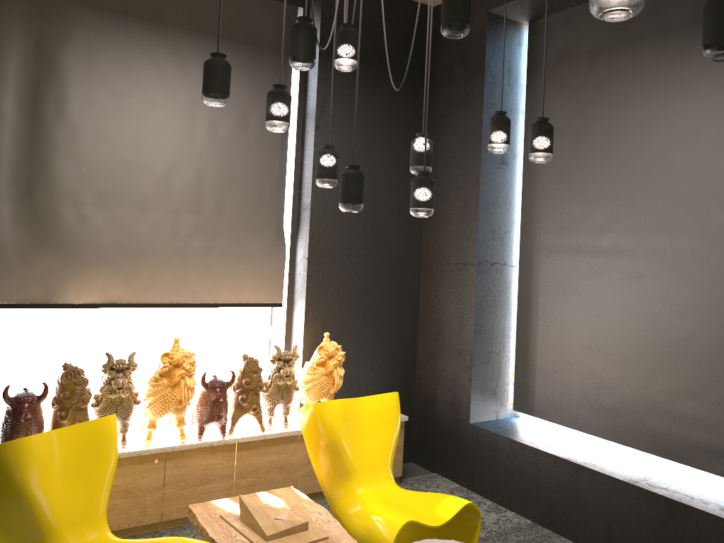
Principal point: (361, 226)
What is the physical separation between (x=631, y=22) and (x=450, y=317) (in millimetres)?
2529

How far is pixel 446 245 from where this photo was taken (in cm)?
513

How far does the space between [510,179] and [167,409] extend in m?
3.07

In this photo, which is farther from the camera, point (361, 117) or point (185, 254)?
point (361, 117)

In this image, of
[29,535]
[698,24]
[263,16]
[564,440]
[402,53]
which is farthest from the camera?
[402,53]

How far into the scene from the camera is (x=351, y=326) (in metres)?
5.01

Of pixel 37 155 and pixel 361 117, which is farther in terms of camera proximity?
pixel 361 117

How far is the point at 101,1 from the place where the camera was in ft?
13.7

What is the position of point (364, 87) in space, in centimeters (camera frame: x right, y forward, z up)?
(2, 509, 113)

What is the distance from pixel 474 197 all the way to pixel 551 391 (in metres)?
1.57

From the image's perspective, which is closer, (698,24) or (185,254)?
(698,24)

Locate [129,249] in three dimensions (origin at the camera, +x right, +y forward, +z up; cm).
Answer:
(-159, 427, -16)

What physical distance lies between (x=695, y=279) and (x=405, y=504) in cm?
220

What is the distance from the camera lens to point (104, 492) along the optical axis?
9.79ft

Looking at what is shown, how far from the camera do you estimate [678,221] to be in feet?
12.9

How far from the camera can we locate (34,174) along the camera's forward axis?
3961 mm

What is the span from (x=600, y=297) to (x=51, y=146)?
3.81 m

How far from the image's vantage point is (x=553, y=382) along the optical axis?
4.66m

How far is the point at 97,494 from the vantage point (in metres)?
2.95

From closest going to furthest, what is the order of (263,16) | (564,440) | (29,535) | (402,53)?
(29,535)
(564,440)
(263,16)
(402,53)

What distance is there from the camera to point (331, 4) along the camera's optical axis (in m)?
4.92

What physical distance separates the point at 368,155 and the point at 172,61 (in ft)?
5.43

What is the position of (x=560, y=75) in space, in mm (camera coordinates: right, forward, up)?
(1524, 4805, 1159)
